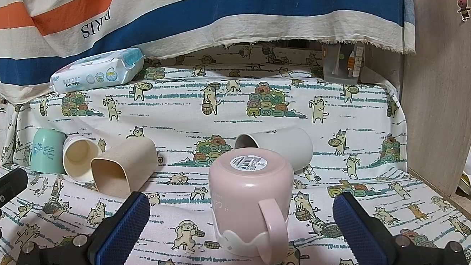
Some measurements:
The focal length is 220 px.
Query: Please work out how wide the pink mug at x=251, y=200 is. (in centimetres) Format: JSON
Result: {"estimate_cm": 7.2}
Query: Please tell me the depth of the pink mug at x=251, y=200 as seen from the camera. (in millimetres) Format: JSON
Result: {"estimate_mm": 177}
